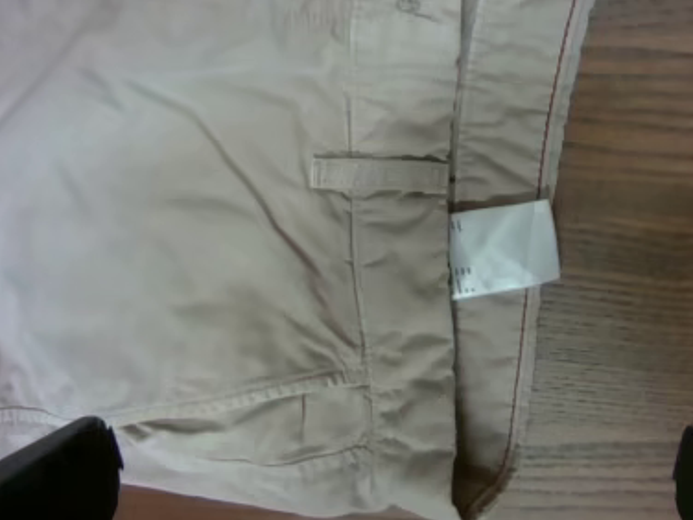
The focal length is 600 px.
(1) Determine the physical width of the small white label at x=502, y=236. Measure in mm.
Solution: around 43 mm
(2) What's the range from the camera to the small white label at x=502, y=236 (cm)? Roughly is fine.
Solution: around 24 cm
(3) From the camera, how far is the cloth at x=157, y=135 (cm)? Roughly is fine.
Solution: around 27 cm
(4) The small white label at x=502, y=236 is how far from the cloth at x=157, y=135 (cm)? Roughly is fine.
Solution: around 16 cm
